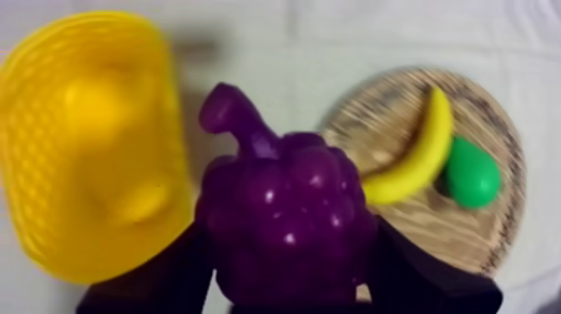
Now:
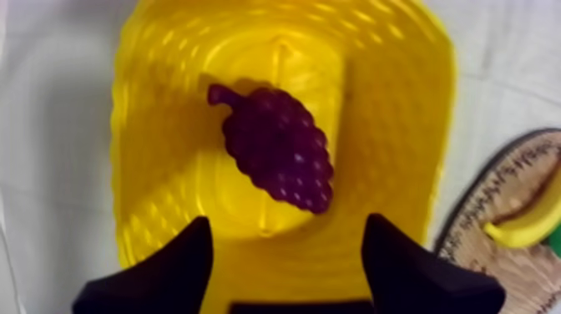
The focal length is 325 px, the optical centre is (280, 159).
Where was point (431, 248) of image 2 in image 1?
hidden
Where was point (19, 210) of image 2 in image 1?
out of view
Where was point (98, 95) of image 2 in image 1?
hidden
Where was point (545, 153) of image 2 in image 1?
[400, 97]
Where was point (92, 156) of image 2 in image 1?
hidden
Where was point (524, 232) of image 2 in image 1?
[391, 183]
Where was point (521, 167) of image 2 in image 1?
[369, 117]
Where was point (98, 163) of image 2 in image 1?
hidden
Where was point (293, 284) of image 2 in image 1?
[143, 254]
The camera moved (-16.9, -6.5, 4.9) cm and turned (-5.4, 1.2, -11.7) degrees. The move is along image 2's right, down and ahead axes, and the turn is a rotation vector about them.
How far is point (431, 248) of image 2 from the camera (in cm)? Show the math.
In image 1: hidden, so can't triangulate
Depth ≈ 31.2 cm
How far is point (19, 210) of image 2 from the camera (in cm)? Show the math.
In image 1: out of view, so can't triangulate
Depth ≈ 28.6 cm
